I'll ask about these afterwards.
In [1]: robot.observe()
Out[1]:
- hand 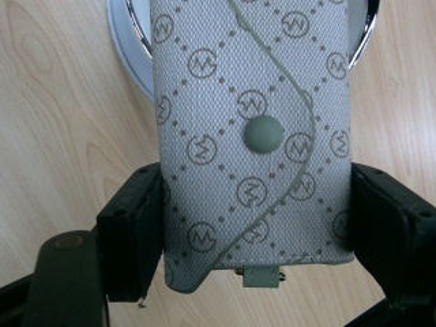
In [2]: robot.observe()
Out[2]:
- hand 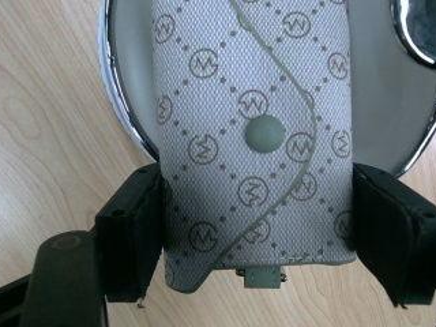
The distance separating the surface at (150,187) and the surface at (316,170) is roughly 44mm.
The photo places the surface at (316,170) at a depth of 77mm.
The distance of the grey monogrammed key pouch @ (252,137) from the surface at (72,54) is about 136mm.
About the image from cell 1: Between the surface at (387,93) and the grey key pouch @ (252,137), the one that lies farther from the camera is the surface at (387,93).
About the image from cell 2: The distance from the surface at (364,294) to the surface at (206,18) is 295mm.
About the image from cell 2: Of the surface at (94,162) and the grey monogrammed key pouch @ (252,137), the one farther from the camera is the surface at (94,162).
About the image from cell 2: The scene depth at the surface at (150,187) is 81mm.
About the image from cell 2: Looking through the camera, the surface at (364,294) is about 276mm away.
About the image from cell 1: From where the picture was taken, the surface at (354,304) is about 334mm away.
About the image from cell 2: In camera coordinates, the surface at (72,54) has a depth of 165mm.
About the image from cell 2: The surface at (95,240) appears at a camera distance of 68mm.
